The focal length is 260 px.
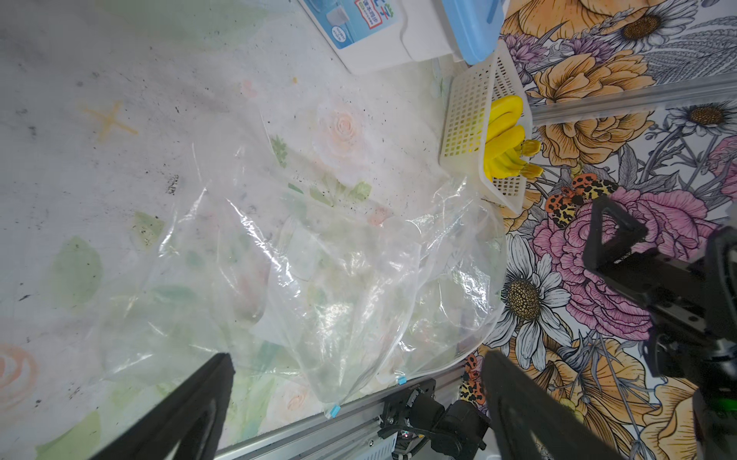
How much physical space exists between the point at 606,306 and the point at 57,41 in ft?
3.156

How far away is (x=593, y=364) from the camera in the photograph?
0.614m

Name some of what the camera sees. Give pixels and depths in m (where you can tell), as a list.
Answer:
- white mesh basket [466, 115]
- yellow banana [504, 138]: 0.555 m

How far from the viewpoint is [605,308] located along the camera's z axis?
0.621 metres

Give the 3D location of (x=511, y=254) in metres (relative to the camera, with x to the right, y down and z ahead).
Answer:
(0.454, 0.091, 0.776)

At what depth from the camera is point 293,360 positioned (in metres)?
0.331

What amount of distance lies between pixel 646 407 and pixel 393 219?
26.64 inches

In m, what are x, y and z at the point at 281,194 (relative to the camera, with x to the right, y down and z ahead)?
(-0.092, -0.031, 0.301)

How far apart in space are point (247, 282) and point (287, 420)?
0.617 feet

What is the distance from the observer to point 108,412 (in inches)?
8.13

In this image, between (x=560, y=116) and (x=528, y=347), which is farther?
(x=560, y=116)

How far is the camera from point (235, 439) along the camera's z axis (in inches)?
11.21

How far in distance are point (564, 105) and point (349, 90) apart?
722 millimetres

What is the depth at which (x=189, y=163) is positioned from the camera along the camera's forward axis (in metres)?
0.233

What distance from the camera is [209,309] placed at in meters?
0.255

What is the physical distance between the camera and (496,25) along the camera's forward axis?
0.255 meters

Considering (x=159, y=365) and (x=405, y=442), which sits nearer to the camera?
(x=159, y=365)

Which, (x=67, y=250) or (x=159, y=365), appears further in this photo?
(x=159, y=365)
